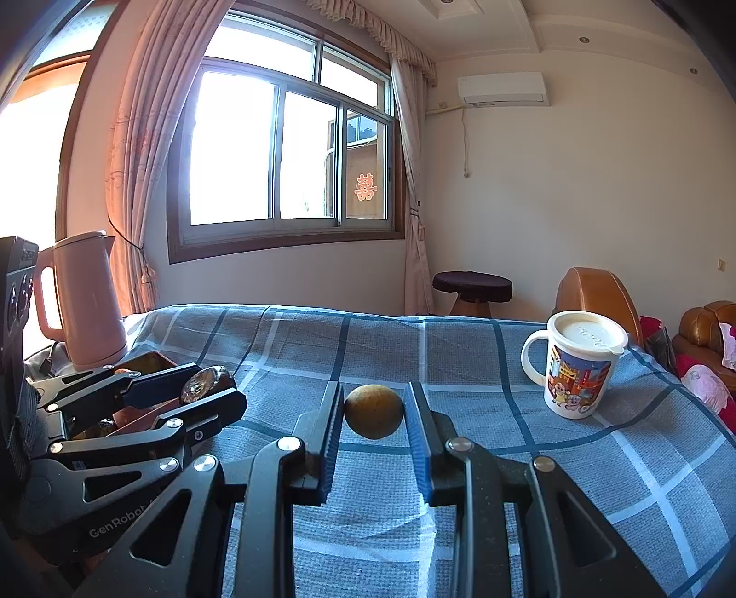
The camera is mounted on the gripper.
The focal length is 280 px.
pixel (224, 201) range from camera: 47 in
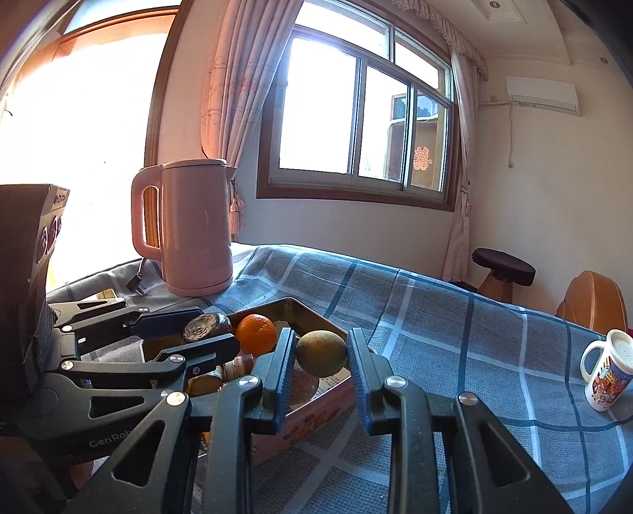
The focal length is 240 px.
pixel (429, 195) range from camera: 74 in
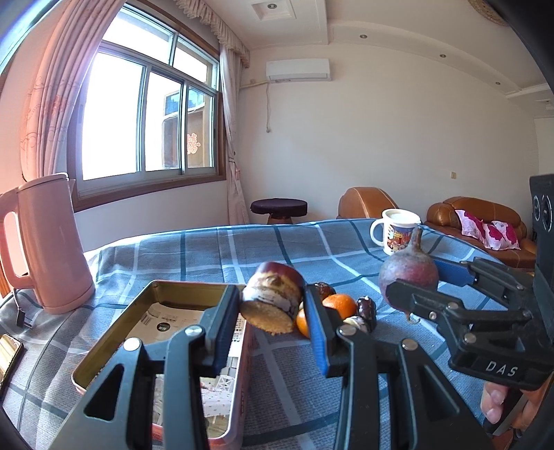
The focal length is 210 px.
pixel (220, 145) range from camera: 87 in
